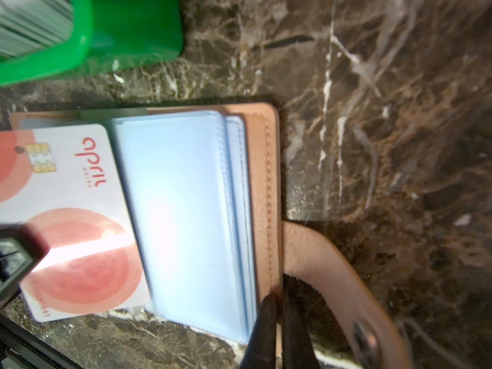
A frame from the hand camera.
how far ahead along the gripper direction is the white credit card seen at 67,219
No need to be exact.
1 cm in the pointing direction.
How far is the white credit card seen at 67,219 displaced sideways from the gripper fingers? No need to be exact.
Around 9 cm left.
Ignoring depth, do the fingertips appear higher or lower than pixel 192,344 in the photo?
The fingertips are higher in the photo.
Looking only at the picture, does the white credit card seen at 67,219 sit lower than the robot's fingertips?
No.
